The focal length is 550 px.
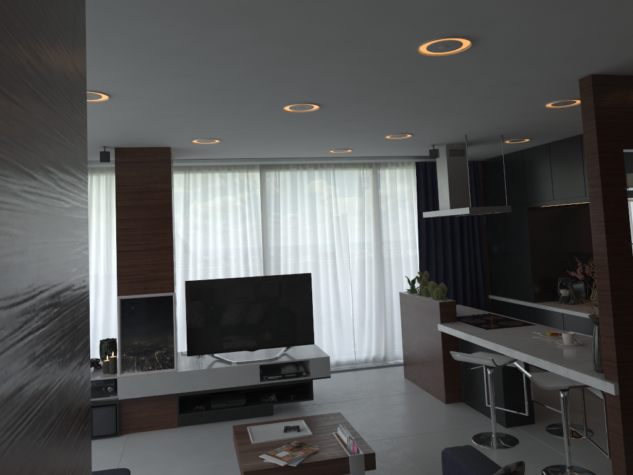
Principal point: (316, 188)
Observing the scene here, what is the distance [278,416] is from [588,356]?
109 inches

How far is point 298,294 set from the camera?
5420 millimetres

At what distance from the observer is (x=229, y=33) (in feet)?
7.59

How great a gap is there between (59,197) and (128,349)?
4544 millimetres

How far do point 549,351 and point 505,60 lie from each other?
223 centimetres

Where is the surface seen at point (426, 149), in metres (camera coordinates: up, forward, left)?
(0.43, 6.11, -1.24)

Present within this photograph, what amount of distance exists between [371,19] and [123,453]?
3965 mm

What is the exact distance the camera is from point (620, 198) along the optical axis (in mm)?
3205

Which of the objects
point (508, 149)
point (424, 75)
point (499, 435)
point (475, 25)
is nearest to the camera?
point (475, 25)

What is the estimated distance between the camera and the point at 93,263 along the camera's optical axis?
20.7ft

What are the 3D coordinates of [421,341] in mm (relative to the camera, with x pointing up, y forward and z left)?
(-1593, 5711, -1102)

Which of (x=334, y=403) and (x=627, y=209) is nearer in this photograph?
(x=627, y=209)

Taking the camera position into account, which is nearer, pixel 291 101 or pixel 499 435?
pixel 291 101

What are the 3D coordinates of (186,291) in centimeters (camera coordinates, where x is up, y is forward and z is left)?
(-98, 518, 123)

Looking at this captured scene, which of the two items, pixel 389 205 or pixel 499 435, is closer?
pixel 499 435

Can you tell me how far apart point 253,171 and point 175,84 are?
3.75m

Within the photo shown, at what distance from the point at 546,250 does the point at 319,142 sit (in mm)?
3138

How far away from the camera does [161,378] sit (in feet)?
16.0

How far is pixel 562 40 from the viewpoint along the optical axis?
261 centimetres

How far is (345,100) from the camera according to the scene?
3610mm

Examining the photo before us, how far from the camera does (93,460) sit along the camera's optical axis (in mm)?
4266

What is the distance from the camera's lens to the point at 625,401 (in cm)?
309

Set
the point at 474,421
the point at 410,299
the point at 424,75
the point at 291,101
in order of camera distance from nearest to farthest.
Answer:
the point at 424,75, the point at 291,101, the point at 474,421, the point at 410,299
